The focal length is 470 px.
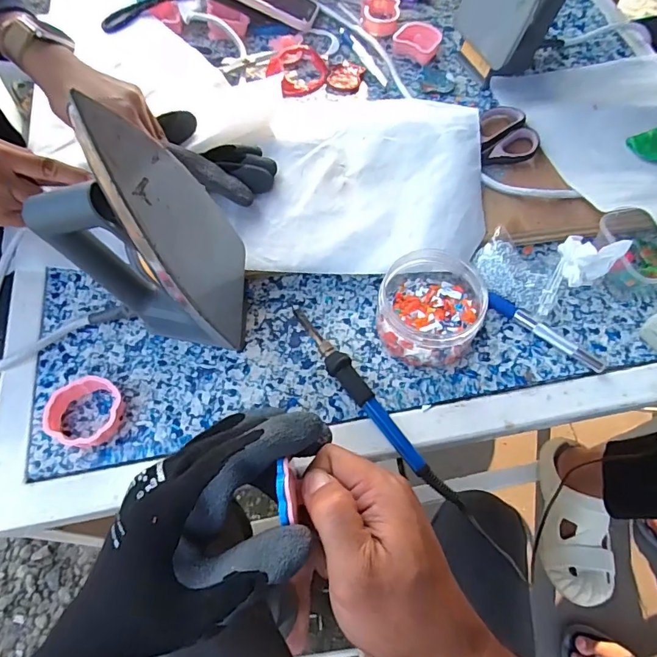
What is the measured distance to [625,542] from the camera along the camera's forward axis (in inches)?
40.19

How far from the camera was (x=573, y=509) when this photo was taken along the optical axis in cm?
78.8

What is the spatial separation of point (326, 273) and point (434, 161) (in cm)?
17.0

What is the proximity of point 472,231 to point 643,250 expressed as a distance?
0.178 meters

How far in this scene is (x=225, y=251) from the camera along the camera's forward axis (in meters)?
0.396

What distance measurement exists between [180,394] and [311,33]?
532 millimetres

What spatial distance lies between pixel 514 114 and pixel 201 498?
0.524 meters

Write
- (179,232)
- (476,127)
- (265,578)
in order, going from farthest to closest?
(476,127) > (179,232) > (265,578)

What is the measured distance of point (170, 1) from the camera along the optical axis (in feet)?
2.105

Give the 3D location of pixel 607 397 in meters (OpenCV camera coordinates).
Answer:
(0.242, 0.059, 0.407)

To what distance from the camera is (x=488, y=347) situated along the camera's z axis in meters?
0.428

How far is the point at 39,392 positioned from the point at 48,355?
35 millimetres

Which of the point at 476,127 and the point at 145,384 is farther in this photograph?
the point at 476,127

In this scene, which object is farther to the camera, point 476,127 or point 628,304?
point 476,127

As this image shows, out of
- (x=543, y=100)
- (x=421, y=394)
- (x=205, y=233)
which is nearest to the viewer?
(x=205, y=233)

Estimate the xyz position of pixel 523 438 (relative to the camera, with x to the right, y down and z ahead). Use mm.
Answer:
(456, 257, 1097)

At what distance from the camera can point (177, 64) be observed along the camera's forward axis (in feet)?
1.938

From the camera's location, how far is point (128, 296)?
38.8cm

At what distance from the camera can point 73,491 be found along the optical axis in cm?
37.2

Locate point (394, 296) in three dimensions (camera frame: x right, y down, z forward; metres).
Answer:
(0.062, -0.030, 0.444)

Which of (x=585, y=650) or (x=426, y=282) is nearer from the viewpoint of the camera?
(x=426, y=282)

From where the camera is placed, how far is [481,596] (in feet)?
1.869

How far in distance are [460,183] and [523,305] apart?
0.139 m
